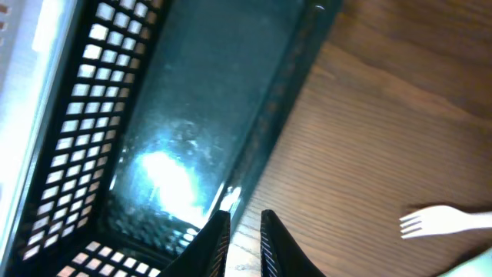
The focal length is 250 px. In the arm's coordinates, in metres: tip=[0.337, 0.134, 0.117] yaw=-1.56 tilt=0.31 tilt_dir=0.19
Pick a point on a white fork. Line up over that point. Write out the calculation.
White fork: pixel (440, 219)
Going straight down, the gripper lands at: (252, 158)
Error right in the picture ≈ 0.164 m
Error up in the picture ≈ -0.051 m
Picture right, in the arm's axes = (cos(yaw), sin(yaw)) = (cos(-1.56), sin(-1.56)) = (0.011, -1.000)
Picture up, in the arm's axes = (-sin(yaw), cos(yaw)) = (1.000, 0.011)
Move = error right * picture right + error up * picture up = 0.164 * (0.011, -1.000) + (-0.051) * (1.000, 0.011) = (-0.049, -0.165) m
New position = tip + move = (0.337, 0.134) + (-0.049, -0.165) = (0.288, -0.031) m
Length of the move = sqrt((-0.049)^2 + (-0.165)^2) = 0.172 m
Lined up before the move (within 0.02 m)? 0.172 >= 0.02, so no
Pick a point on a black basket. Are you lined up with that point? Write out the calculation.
Black basket: pixel (88, 233)
Going straight down, the gripper lands at: (252, 158)
Error right in the picture ≈ -0.149 m
Error up in the picture ≈ -0.070 m
Picture right, in the arm's axes = (cos(yaw), sin(yaw)) = (cos(-1.56), sin(-1.56)) = (0.011, -1.000)
Picture up, in the arm's axes = (-sin(yaw), cos(yaw)) = (1.000, 0.011)
Move = error right * picture right + error up * picture up = -0.149 * (0.011, -1.000) + (-0.070) * (1.000, 0.011) = (-0.072, 0.148) m
New position = tip + move = (0.337, 0.134) + (-0.072, 0.148) = (0.265, 0.282) m
Length of the move = sqrt((-0.072)^2 + 0.148^2) = 0.165 m
Lined up (within 0.02 m)? 0.165 >= 0.02, so no
